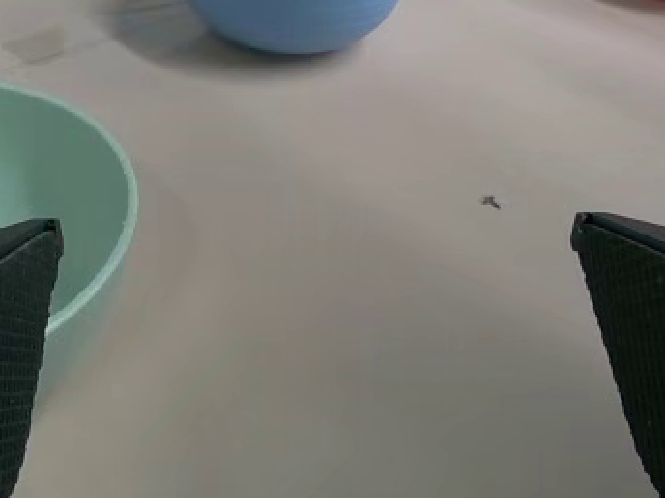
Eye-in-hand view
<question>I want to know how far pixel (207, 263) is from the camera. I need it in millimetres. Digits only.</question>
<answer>268</answer>
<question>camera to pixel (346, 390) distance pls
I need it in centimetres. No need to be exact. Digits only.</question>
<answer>24</answer>
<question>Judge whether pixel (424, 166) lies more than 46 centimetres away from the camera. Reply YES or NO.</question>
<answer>NO</answer>
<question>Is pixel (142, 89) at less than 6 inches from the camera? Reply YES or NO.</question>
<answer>NO</answer>
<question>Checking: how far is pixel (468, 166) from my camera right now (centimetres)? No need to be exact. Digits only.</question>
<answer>34</answer>
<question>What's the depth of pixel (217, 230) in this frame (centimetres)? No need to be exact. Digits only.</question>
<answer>28</answer>
